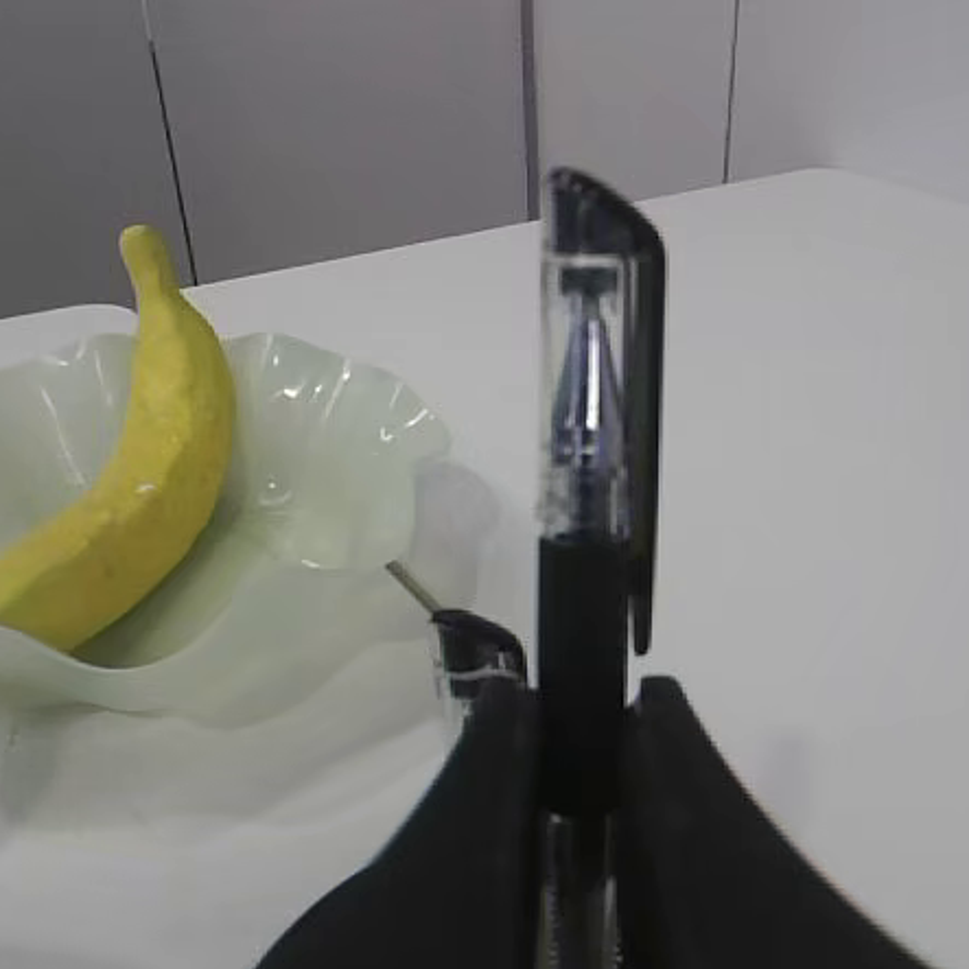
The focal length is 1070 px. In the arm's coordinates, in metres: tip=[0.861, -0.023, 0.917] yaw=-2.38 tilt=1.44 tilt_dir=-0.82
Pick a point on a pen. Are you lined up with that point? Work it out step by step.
Pen: at (591, 471)
Where the gripper would land, going straight down: (575, 709)
Error right in the picture ~ 0.000 m
Error up in the picture ~ 0.001 m
Picture right, in the arm's axes = (cos(yaw), sin(yaw)) = (cos(-2.38), sin(-2.38)) = (-0.724, -0.690)
Picture up, in the arm's axes = (-sin(yaw), cos(yaw)) = (0.690, -0.724)
Move = error right * picture right + error up * picture up = 0.000 * (-0.724, -0.690) + 0.001 * (0.690, -0.724) = (0.001, -0.001) m
New position = tip + move = (0.861, -0.023) + (0.001, -0.001) = (0.862, -0.024) m
Distance to move = sqrt(0.001**2 + (-0.001)**2) = 0.001 m
Lined up (within 0.02 m)? 0.001 < 0.02, so yes
